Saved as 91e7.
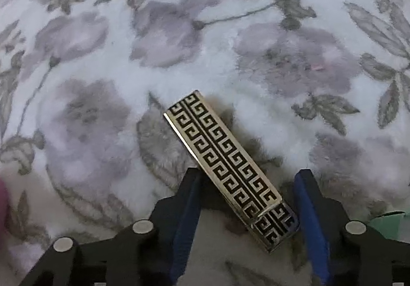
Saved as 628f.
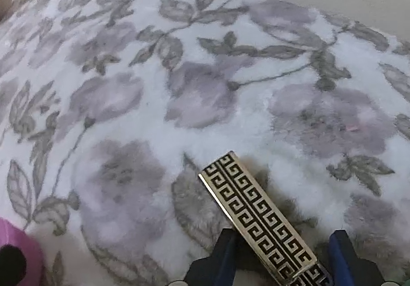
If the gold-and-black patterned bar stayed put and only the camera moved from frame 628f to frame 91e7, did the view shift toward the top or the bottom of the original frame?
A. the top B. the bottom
B.
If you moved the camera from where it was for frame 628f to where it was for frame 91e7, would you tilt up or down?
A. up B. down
B.
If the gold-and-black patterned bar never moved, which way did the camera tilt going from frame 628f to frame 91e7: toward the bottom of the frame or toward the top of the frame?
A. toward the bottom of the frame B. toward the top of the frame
A.
